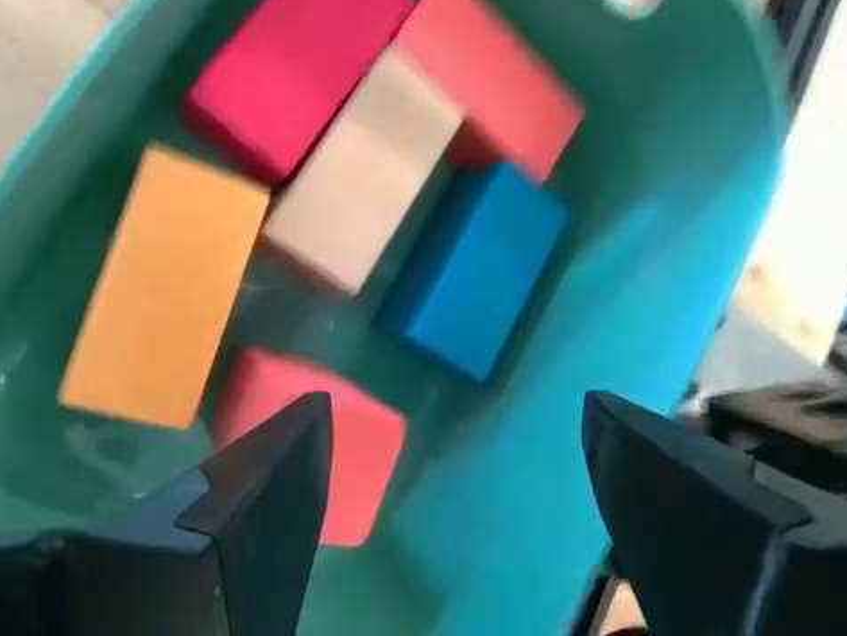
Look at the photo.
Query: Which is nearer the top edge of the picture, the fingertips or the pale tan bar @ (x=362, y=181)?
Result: The pale tan bar @ (x=362, y=181)
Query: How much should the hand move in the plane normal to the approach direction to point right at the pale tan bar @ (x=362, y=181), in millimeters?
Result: Left by 23 mm, then up by 35 mm
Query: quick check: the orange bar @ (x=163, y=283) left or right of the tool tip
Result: Left
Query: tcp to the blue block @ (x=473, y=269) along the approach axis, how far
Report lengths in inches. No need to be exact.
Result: 3 in
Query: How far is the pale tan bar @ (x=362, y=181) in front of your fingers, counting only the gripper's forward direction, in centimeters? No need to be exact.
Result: 6 cm
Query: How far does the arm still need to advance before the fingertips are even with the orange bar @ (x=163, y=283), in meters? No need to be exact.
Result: 0.03 m
